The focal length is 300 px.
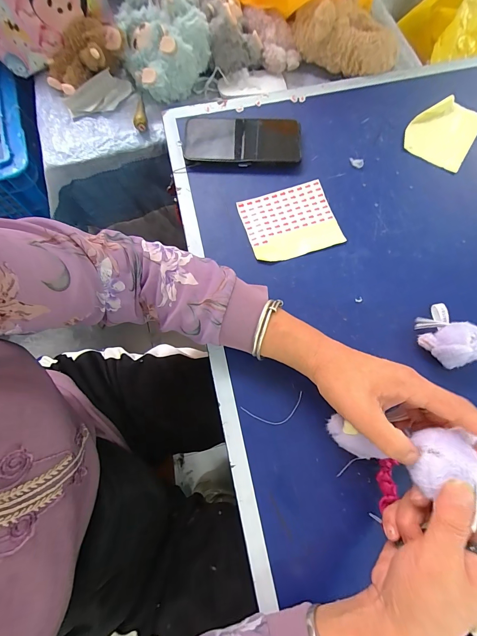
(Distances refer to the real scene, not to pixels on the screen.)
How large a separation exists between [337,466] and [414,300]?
22.3 cm

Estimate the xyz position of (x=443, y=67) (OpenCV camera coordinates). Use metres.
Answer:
(0.321, -0.392, 0.472)

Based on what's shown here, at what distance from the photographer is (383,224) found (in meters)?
0.407

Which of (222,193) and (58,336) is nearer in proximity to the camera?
(222,193)

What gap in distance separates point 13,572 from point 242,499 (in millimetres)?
193

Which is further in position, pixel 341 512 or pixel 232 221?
pixel 232 221

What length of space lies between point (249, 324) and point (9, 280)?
0.665 ft

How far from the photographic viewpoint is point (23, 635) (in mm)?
210

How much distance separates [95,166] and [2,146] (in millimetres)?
133

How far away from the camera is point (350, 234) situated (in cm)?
40.1

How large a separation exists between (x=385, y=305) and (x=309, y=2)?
19.48 inches

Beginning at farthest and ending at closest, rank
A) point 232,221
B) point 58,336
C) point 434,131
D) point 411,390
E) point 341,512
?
point 58,336 > point 434,131 > point 232,221 > point 341,512 > point 411,390

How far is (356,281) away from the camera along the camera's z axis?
0.381m

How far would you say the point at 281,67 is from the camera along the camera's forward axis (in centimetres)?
50.4

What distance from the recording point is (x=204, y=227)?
40.1cm

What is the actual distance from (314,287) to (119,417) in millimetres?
321

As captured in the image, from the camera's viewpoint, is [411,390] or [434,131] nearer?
[411,390]

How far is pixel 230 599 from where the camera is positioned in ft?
1.152

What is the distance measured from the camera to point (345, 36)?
45.7cm

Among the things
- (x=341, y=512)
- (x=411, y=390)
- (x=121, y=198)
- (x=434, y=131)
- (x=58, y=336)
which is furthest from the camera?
(x=58, y=336)

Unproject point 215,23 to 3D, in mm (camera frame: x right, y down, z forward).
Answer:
(-34, -441, 451)

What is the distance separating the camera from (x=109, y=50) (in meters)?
0.466

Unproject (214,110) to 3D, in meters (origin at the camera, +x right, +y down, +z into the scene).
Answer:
(-0.036, -0.315, 0.456)
